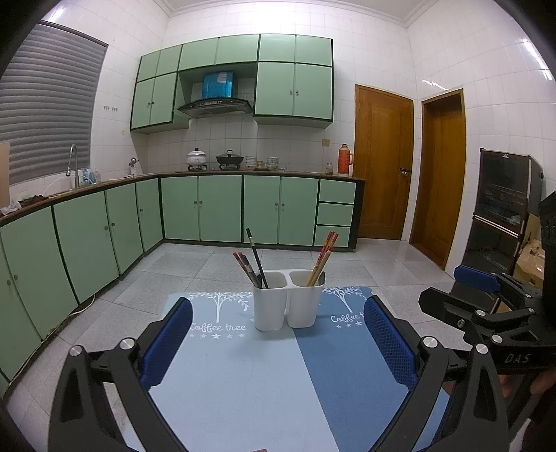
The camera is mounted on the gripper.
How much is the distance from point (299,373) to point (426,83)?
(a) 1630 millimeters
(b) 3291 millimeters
b
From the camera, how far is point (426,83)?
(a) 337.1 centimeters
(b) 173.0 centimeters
b
